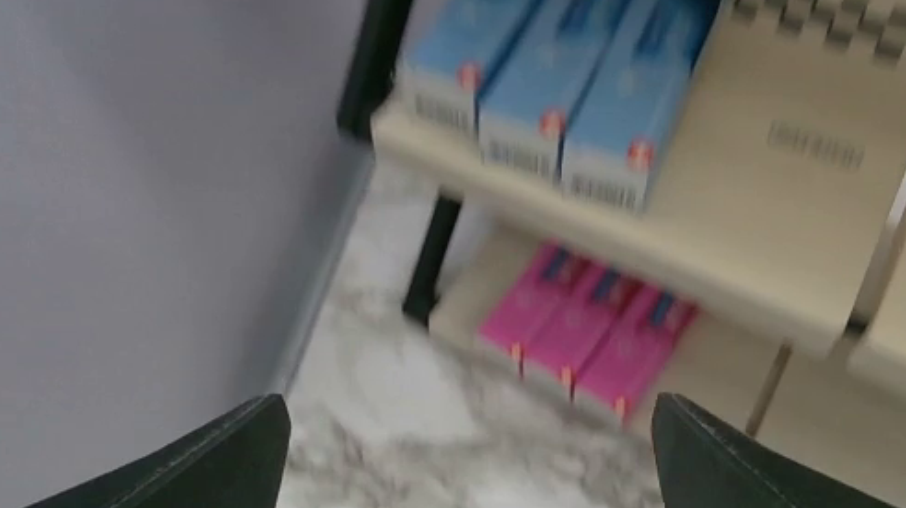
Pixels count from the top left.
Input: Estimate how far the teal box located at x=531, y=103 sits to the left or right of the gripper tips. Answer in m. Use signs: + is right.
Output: 0.023
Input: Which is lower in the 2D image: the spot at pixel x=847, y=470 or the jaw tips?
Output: the spot at pixel x=847, y=470
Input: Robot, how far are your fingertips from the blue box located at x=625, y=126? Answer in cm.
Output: 18.6
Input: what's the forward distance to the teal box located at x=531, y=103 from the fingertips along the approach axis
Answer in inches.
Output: 7.2
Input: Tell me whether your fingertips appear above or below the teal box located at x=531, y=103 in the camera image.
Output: below
